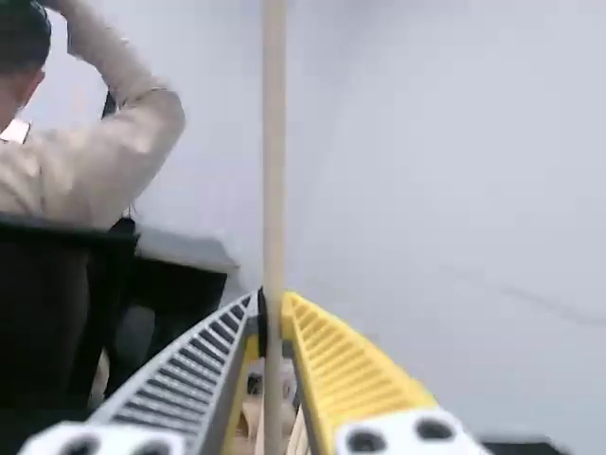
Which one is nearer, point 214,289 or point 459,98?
point 459,98

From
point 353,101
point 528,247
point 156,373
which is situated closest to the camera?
point 156,373

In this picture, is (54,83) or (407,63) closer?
(407,63)

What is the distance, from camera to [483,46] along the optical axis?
37.04 inches

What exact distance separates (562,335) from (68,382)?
2.633 ft

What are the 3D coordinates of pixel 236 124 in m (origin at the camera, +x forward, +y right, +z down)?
(1.585, -0.207, -0.359)

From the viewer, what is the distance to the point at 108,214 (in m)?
0.67

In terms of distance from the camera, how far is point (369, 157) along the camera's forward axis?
48.14 inches

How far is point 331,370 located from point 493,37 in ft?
3.35

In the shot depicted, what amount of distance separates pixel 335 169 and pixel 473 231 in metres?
0.59

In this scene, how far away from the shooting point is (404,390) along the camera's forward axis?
88 mm

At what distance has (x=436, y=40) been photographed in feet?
3.53

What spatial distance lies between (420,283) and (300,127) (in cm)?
80.7

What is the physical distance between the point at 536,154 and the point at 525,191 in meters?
0.07

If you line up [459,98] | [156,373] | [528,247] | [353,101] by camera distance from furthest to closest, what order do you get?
1. [353,101]
2. [459,98]
3. [528,247]
4. [156,373]

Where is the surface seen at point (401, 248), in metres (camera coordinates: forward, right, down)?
(1.032, 0.260, 0.064)

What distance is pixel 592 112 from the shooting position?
710mm

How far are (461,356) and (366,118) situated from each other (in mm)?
725

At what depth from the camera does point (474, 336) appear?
0.81m

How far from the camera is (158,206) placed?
1619mm

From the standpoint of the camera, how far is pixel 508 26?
0.89 metres

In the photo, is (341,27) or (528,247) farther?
(341,27)

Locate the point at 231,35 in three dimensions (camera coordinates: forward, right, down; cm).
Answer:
(155.5, -22.0, -67.1)
